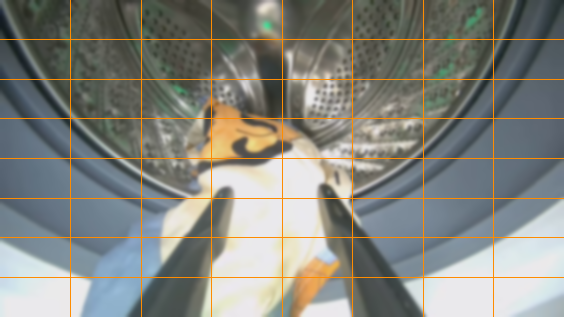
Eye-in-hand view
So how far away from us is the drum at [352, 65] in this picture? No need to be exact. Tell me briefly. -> About 395 millimeters.
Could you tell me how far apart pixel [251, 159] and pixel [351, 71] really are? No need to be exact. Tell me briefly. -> About 329 millimeters.
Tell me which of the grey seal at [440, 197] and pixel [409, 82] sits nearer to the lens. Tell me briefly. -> The grey seal at [440, 197], I think.
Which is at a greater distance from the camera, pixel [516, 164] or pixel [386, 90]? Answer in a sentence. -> It's pixel [386, 90].
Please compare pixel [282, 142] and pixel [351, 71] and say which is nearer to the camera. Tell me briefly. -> Pixel [282, 142], I think.
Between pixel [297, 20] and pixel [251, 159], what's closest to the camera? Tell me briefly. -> pixel [251, 159]
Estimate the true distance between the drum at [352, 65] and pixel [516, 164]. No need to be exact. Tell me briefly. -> Somewhere around 337 millimeters.
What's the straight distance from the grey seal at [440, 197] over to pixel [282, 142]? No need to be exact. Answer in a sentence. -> I'd say 112 millimeters.
